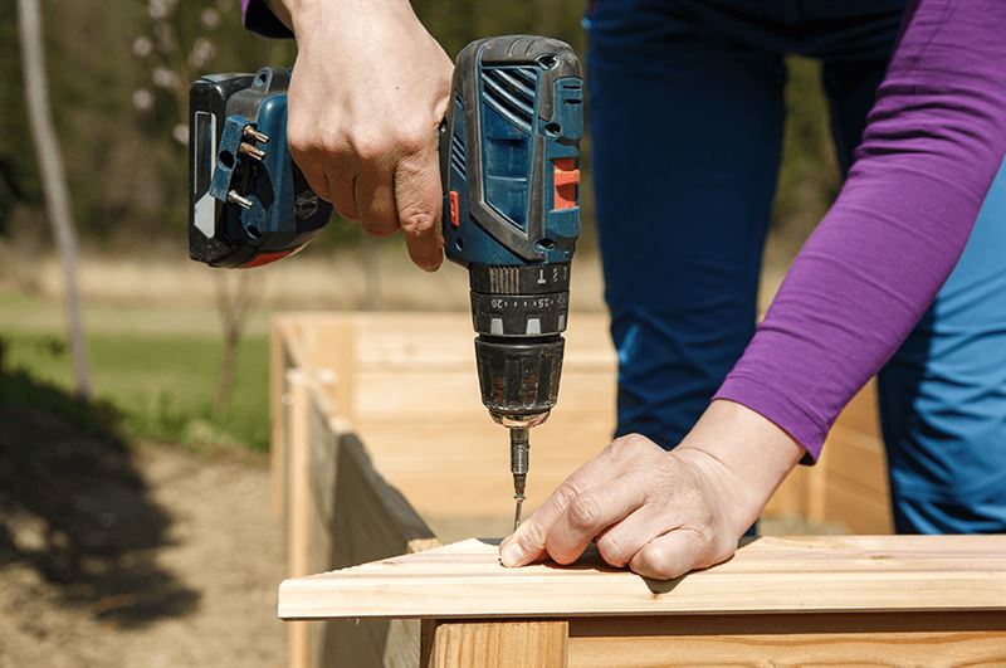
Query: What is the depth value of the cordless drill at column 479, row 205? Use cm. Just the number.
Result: 92.2
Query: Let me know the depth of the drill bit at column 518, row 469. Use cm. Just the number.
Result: 94.7
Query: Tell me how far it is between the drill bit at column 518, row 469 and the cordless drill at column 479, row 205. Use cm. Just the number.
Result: 13.6
